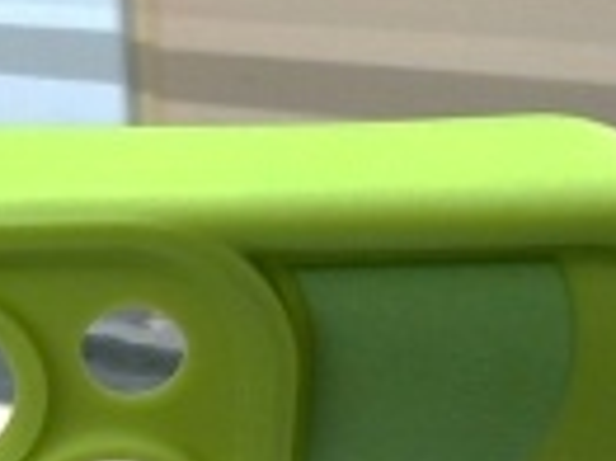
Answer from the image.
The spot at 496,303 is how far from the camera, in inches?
3.1 inches

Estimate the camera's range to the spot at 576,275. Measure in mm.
79 millimetres

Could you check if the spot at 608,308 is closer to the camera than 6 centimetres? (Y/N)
N

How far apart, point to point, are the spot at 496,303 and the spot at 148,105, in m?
1.464 metres

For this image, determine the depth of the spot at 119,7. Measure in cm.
142.3 centimetres

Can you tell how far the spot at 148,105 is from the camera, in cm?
150.8 centimetres

